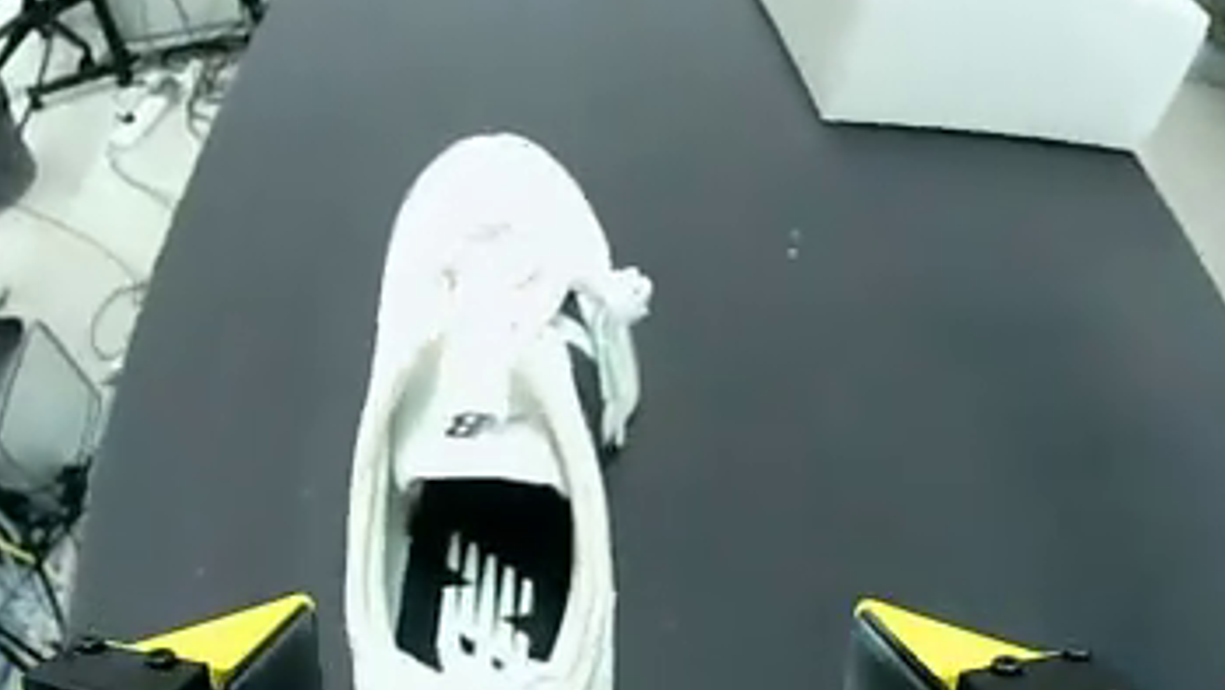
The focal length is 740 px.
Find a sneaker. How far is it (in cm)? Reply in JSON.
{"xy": [477, 457], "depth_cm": 20.5}
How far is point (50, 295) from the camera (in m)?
1.264
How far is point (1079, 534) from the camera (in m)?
0.297
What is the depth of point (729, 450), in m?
0.318
